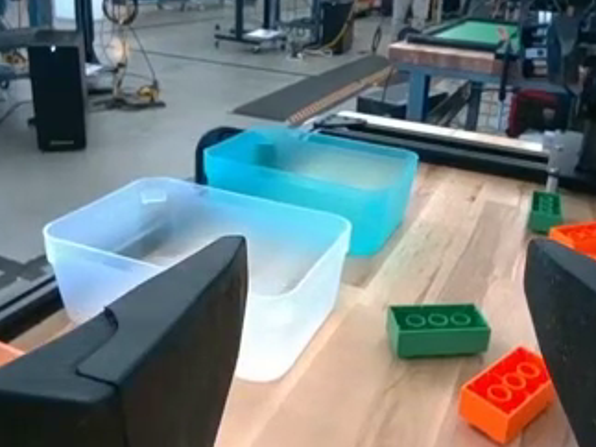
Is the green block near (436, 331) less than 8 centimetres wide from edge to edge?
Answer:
yes
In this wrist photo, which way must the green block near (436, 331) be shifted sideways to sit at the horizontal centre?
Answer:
left
